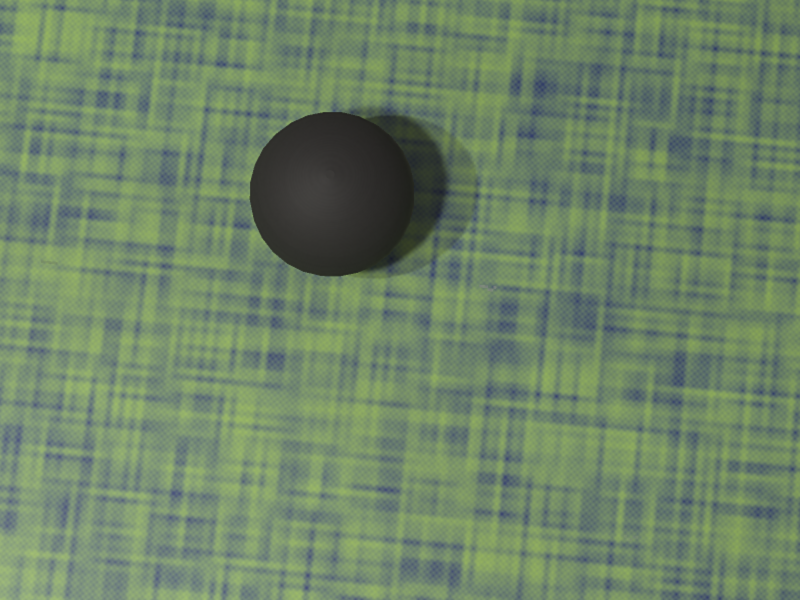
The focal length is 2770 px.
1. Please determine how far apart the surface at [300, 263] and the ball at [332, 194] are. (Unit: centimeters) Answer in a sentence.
I'd say 2.1 cm.
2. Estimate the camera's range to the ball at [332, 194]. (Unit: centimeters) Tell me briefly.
Approximately 61.6 cm.
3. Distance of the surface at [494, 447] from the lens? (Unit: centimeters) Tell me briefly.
Somewhere near 64.3 cm.
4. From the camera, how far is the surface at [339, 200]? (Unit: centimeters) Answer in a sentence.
The camera is 61.7 cm from the surface at [339, 200].
